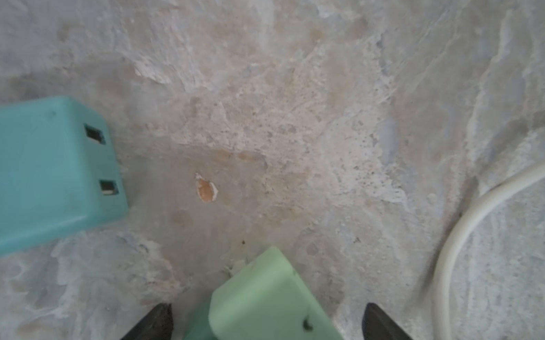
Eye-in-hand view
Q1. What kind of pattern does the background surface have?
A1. Mottled, marbled, stone-like

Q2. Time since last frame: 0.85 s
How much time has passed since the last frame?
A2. 0.85 s has passed since the last frame.

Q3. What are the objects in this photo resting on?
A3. They are on a greyish-brown surface that looks like stone.

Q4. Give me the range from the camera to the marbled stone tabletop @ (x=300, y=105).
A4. Looking through the camera, the marbled stone tabletop @ (x=300, y=105) is about 10.8 cm away.

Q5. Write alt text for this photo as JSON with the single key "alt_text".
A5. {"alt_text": "Close-up of a teal block with two dark slots, a pale green object between dark gripper tips, and a curved white cable on a mottled stone-like surface"}

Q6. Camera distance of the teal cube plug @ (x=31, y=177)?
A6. The teal cube plug @ (x=31, y=177) lies at roughly 6.5 cm from the camera.

